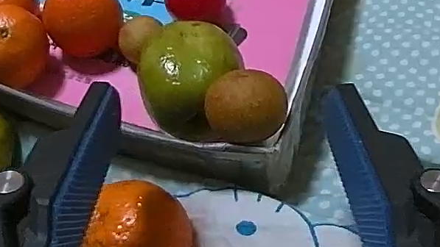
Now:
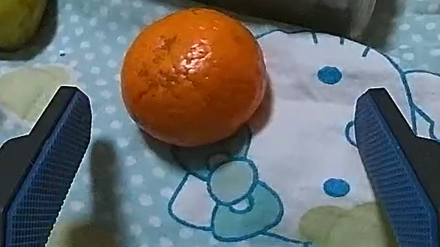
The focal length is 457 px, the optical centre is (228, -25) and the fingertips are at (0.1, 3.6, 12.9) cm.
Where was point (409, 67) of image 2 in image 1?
[319, 219]
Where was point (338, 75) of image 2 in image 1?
[253, 228]
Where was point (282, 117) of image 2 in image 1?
out of view
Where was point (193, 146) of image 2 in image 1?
out of view
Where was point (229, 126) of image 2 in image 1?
out of view
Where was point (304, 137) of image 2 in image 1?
out of view
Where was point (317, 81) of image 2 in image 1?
[235, 234]
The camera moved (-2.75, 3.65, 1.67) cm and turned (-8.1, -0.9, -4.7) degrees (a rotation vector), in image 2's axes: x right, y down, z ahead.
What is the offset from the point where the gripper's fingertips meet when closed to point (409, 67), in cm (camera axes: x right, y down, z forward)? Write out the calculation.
Match in image 1: (319, 219)
Lens distortion: large, but it has little effect on this depth
With the camera's turn undone = (319, 219) rotated by (8.1, 0.9, 4.7) degrees = (304, 148)
Parallax in x = 304 − 409 = -105 px
Pixels from centre = 304 − 228 = 76 px
Depth = (focal length × move right − pixels from centre × move ahead) / parallax = (457 × (-2.75) − 76 × 1.67) / (-105) = (-1256.75 − 126.92) / (-105) = -1383.67 / (-105) = 13.2 cm
Right of the camera ≈ 5.6 cm
Down from the camera ≈ 2.8 cm
From the fingertips = (right, down, depth) − fingertips = (5.6, 2.8, 13.2) − (0.1, 3.6, 12.9) = (5.5, -0.8, 0.3) cm
Would the fingertips close on that exact spot? no
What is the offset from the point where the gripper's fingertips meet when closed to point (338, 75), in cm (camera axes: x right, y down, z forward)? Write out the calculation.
Match in image 1: (253, 228)
Lens distortion: large, but it has little effect on this depth
With the camera's turn undone = (253, 228) rotated by (8.1, 0.9, 4.7) degrees = (241, 151)
Parallax in x = 241 − 338 = -97 px
Pixels from centre = 241 − 228 = 13 px
Depth = (focal length × move right − pixels from centre × move ahead) / parallax = (457 × (-2.75) − 13 × 1.67) / (-97) = (-1256.75 − 21.71) / (-97) = -1278.46 / (-97) = 13.2 cm
Right of the camera ≈ 3.3 cm
Down from the camera ≈ 3.0 cm
From the fingertips = (right, down, depth) − fingertips = (3.3, 3.0, 13.2) − (0.1, 3.6, 12.9) = (3.2, -0.6, 0.3) cm
Would the fingertips close on that exact spot? maybe
